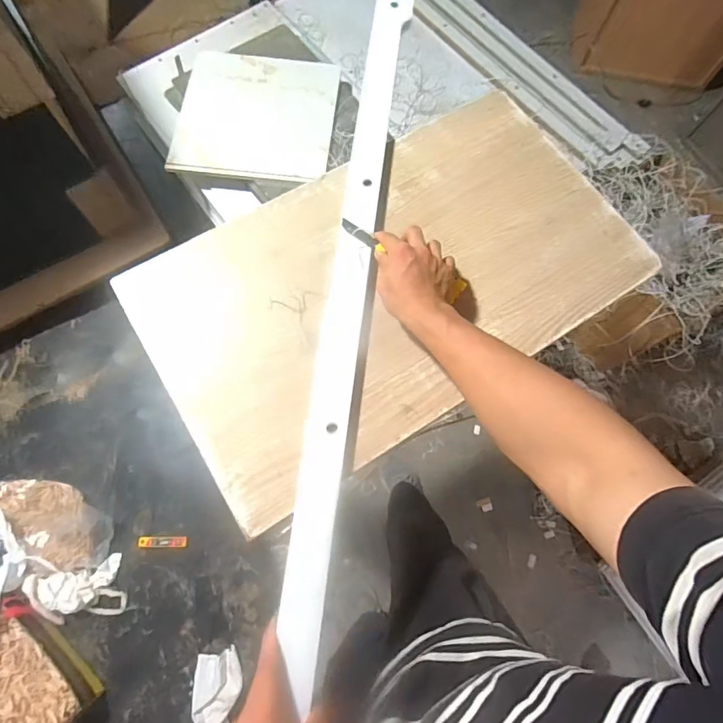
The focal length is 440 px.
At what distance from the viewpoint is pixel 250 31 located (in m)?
1.419

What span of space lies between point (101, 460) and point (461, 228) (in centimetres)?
122.9

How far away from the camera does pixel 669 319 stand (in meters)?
1.158

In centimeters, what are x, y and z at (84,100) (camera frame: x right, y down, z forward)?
(-97.0, -91.4, 154.7)

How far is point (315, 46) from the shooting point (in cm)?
141.0

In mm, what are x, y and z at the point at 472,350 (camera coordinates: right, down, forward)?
(107, -11, 425)

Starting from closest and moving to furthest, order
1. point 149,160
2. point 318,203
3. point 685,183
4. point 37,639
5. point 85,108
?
point 318,203
point 37,639
point 685,183
point 85,108
point 149,160

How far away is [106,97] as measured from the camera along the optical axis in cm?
185.7

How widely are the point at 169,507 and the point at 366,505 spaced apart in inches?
22.67

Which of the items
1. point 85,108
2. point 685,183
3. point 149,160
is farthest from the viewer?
point 149,160

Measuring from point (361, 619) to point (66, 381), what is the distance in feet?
3.705

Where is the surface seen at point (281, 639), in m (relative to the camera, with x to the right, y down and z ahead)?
(-0.082, 0.285, 0.453)

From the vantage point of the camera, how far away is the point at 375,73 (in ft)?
2.229

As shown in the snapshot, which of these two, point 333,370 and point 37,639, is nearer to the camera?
point 333,370

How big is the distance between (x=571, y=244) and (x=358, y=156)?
326mm

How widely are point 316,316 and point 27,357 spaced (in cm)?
127.0

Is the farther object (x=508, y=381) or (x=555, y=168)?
(x=555, y=168)

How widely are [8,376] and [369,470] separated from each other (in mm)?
1151

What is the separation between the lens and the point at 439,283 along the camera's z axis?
1.709 feet

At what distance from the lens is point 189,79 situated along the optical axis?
4.327 ft

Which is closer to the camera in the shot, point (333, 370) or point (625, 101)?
point (333, 370)

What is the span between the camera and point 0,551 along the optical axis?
1151mm

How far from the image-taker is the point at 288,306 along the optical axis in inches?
23.11
